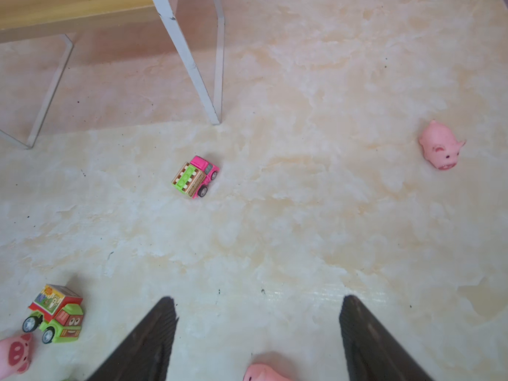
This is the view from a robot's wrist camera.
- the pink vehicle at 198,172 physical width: 34 millimetres
